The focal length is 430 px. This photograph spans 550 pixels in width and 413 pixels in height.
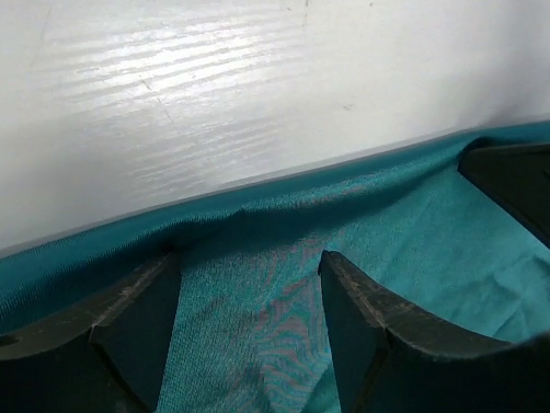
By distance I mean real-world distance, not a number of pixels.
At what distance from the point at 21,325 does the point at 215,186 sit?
0.244 ft

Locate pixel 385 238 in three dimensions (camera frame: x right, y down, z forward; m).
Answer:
(0.053, 0.015, 0.208)

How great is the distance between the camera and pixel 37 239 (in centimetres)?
12.3

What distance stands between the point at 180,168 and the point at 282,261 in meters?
0.060

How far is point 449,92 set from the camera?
0.205m

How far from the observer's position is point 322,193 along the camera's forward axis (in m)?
0.174

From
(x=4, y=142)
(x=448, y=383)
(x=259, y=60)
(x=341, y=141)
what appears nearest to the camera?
(x=448, y=383)

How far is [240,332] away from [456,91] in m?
0.151

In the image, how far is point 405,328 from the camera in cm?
7.9

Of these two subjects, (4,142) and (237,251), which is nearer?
(4,142)

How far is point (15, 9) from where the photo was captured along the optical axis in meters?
0.107

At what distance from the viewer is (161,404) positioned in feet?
0.538

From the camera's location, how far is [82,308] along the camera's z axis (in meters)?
0.091

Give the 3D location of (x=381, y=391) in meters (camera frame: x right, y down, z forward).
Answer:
(0.018, 0.031, 0.072)

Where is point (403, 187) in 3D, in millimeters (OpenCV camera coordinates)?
(60, -9, 203)

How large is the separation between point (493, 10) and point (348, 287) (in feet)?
0.578

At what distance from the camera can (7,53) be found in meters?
0.108

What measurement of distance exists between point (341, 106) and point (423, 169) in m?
0.060

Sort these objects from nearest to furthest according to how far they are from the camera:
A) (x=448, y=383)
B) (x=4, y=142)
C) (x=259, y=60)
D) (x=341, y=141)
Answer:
1. (x=448, y=383)
2. (x=4, y=142)
3. (x=259, y=60)
4. (x=341, y=141)

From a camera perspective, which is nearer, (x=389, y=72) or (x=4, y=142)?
(x=4, y=142)

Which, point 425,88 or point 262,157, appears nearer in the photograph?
point 262,157

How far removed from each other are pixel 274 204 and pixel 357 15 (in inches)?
3.12

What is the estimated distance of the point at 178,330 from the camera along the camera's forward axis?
0.159 m
